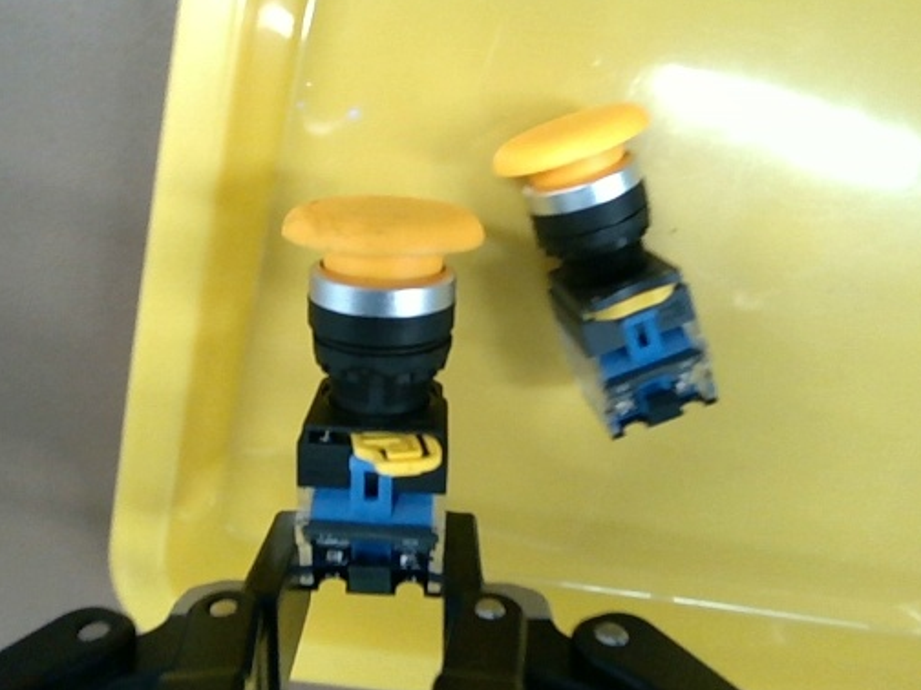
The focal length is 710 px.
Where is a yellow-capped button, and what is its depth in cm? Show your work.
Position in the image: (373, 240)
Edges: (293, 240), (481, 240)
Size in pixels = 481 - 293 = 188 px
Actual size ≈ 3.6 cm
Distance = focal length × actual size / size in pixels = 710 × 3.6 / 188 = 13.6 cm
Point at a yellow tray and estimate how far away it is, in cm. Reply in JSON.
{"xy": [390, 13], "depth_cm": 18.0}
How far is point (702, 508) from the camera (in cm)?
23.2
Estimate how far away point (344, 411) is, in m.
0.140
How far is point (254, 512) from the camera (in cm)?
21.7
